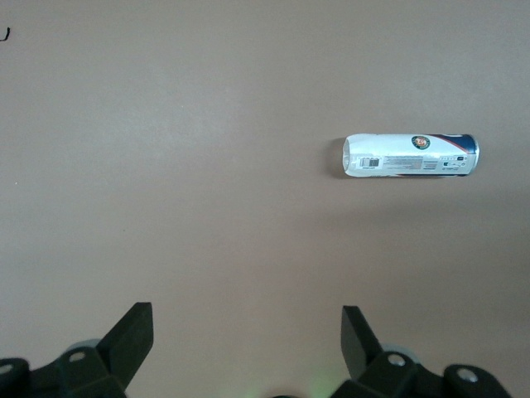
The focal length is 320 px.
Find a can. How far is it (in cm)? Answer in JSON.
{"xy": [411, 156], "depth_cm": 52.9}
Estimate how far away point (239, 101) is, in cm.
59.2
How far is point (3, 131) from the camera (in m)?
0.61
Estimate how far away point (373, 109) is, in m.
0.59
